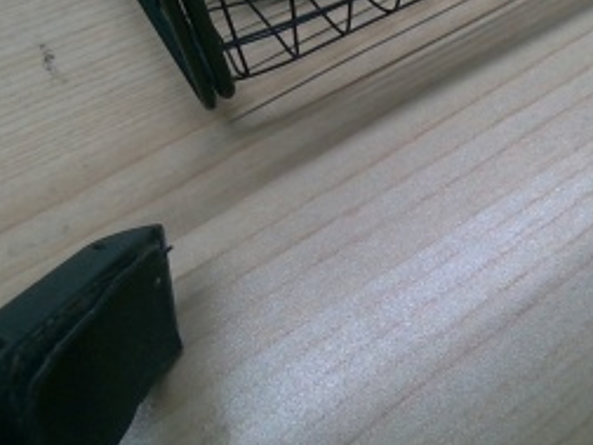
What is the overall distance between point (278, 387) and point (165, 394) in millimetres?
21

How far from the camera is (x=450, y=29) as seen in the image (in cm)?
12.8

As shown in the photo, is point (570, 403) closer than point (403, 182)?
Yes

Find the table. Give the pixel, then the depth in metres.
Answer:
[457, 224], 0.104 metres

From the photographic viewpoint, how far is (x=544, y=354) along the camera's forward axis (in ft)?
0.30

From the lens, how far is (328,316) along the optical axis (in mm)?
99

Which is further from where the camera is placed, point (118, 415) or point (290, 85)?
point (290, 85)

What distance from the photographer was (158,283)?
82mm

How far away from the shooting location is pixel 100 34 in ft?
0.46

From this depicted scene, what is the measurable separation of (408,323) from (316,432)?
26 mm

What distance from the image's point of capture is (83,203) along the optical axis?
11.7 cm

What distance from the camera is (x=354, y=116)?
0.390 ft

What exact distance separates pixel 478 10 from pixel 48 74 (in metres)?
0.11

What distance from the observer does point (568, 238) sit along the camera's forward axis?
3.90 inches

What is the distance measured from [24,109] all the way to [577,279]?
0.13 m

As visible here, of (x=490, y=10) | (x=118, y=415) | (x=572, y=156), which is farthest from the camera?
(x=490, y=10)

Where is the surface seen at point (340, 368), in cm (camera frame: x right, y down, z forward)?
(0.8, 2.7, 9.5)

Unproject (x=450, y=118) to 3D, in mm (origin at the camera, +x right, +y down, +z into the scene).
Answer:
(36, -24, 115)
